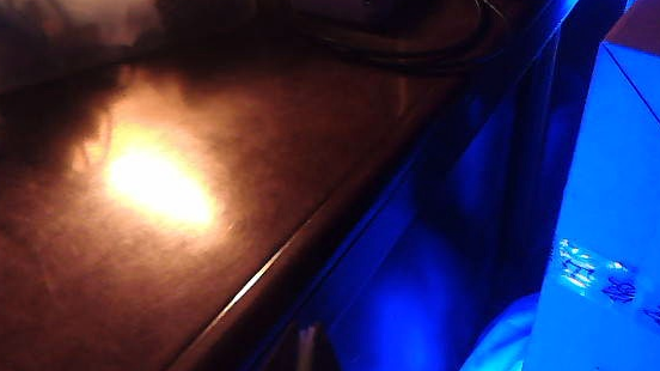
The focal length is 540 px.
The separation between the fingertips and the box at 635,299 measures 36.2 cm.
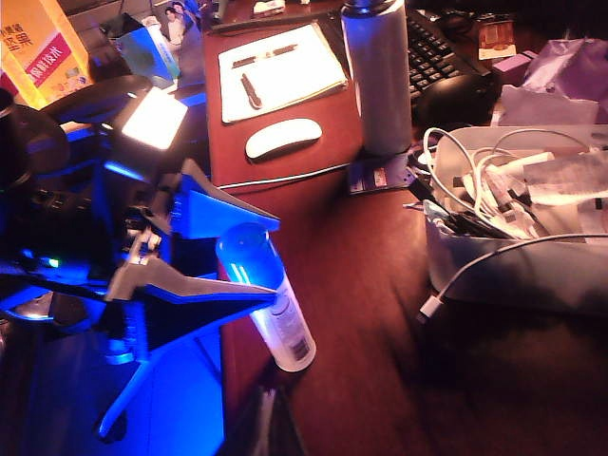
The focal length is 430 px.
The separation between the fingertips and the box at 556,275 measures 30.8 cm.
